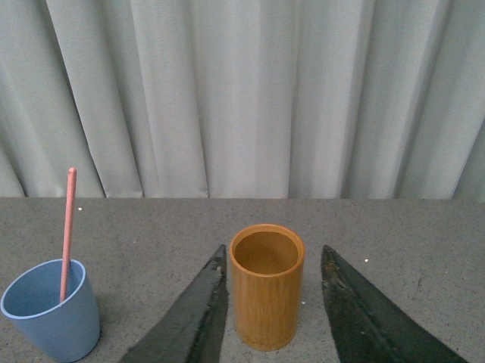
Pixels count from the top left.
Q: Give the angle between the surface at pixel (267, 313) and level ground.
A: about 90°
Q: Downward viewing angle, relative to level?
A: about 30°
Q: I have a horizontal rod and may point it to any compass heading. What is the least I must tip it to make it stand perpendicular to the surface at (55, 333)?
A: about 6°
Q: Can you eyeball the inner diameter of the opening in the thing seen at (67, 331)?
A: about 69 millimetres
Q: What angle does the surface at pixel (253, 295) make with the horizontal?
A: about 90°
